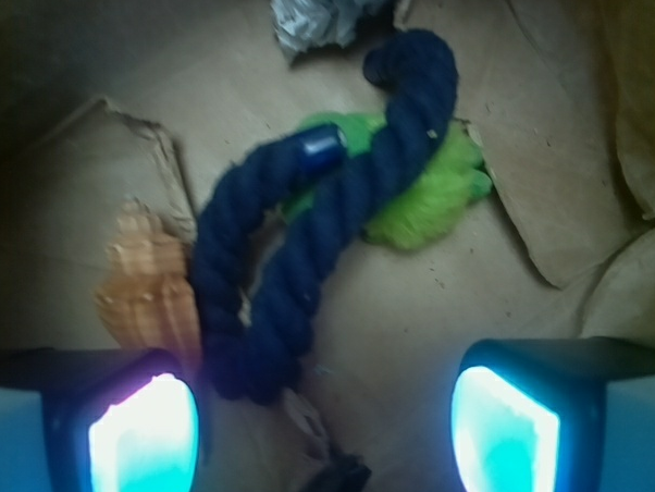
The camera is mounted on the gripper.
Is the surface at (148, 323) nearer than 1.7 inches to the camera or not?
no

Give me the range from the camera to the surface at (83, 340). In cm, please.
12 centimetres, roughly.

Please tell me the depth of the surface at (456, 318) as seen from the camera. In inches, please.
Roughly 6 inches from the viewpoint.

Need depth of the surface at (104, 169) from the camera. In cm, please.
Looks like 13 centimetres.

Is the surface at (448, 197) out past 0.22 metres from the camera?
no

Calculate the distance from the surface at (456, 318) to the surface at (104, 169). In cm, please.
Close to 15 centimetres.

